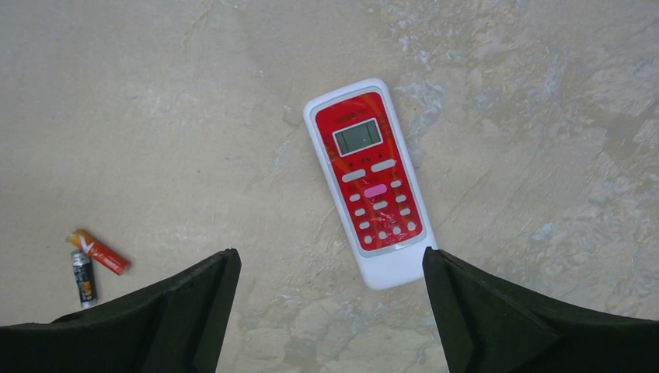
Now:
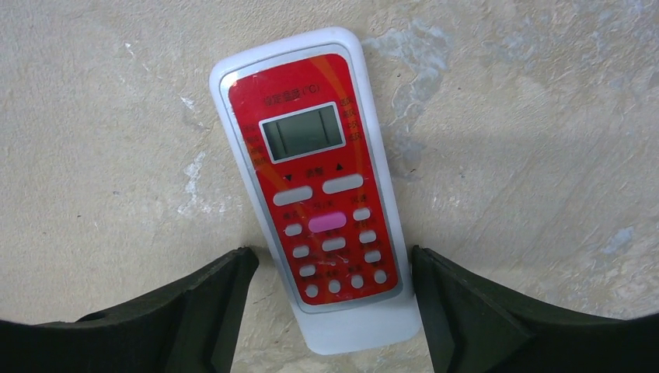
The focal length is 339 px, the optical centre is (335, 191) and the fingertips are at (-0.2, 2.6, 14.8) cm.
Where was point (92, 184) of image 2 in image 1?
[214, 151]
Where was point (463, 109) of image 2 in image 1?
[450, 134]
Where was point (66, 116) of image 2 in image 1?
[211, 107]
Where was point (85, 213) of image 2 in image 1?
[203, 170]
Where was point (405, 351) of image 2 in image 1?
[399, 300]
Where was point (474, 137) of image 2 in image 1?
[456, 151]
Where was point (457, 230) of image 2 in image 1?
[441, 211]
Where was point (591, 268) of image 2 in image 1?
[527, 249]
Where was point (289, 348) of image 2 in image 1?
[317, 288]
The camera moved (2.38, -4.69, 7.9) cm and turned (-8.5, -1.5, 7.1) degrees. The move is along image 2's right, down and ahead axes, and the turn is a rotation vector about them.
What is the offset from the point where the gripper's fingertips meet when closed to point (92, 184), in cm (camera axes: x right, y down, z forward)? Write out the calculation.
Match in image 1: (214, 151)
Lens distortion: small
Without the rotation = (214, 151) rotated by (8.5, 1.5, -7.1) degrees = (214, 115)
Shift in x = 214 - 92 = 122 px
Pixels from centre = 214 - 335 = -121 px
Depth = (focal length * move right - pixels from centre * move ahead) / shift = (339 * 2.38 - (-121) * 7.9) / 122 = (806.82 - (-955.9)) / 122 = 1762.72 / 122 = 14.4 cm
Right of the camera: about -10.5 cm
Down from the camera: about -0.3 cm
From the fingertips = (right, down, depth) - fingertips = (-10.5, -0.3, 14.4) - (-0.2, 2.6, 14.8) = (-10.3, -2.9, -0.4) cm
Between the fingers? no
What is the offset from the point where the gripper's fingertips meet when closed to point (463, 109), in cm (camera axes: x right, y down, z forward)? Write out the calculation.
Match in image 1: (450, 134)
Lens distortion: small
Without the rotation = (450, 134) rotated by (8.5, 1.5, -7.1) degrees = (453, 65)
Shift in y = 65 - 109 = -44 px
Pixels from centre = 65 - 191 = -126 px
Depth = (focal length * move down - pixels from centre * move ahead) / shift = (339 * (-4.69) - (-126) * 7.9) / (-44) = (-1589.91 - (-995.4)) / (-44) = -594.51 / (-44) = 13.5 cm
Right of the camera = (x - centre x) * depth / focal length = (463 - 335) * 13.5 / 339 = 5.1 cm
Down from the camera = (y - centre y) * depth / focal length = (109 - 191) * 13.5 / 339 = -3.3 cm
From the fingertips = (right, down, depth) - fingertips = (5.1, -3.3, 13.5) - (-0.2, 2.6, 14.8) = (5.3, -5.9, -1.3) cm
Between the fingers? no
